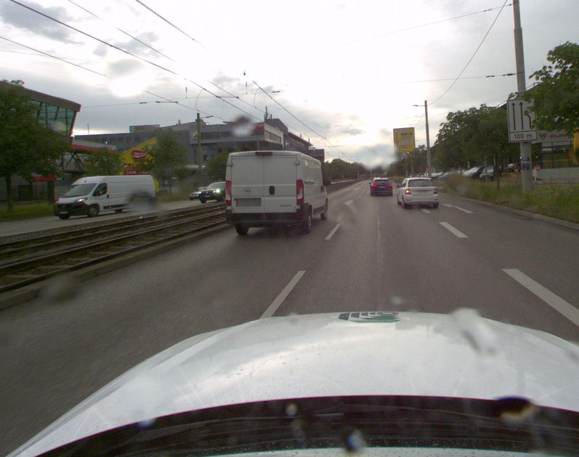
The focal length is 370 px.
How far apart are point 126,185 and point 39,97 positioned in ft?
135

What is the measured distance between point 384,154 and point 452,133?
86.3 ft

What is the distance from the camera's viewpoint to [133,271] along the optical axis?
6969mm

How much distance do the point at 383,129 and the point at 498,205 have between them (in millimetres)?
41613

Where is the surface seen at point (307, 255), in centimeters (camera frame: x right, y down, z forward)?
(43, 49, 726)

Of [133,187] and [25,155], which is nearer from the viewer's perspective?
[133,187]

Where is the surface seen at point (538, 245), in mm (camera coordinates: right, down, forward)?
(5186, 399, 6885)

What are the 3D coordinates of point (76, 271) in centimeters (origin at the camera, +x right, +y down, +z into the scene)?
(-366, 67, 767)

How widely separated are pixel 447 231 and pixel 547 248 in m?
2.88

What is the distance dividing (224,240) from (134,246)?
2.50m

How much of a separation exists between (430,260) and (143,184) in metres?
25.1

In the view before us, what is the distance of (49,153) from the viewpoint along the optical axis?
33672 millimetres

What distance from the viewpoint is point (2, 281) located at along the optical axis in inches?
311

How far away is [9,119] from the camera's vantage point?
29357mm

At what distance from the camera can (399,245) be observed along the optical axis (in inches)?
306

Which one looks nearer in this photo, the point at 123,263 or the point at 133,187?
the point at 123,263

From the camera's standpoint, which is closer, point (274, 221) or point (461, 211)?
point (274, 221)

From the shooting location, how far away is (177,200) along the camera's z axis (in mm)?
44812

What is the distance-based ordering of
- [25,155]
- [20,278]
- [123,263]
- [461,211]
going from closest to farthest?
[123,263] → [20,278] → [461,211] → [25,155]

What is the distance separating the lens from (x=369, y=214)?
14.2 m

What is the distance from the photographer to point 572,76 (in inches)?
372

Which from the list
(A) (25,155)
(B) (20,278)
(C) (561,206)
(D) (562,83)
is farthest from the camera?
(A) (25,155)

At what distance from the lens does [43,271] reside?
840 centimetres
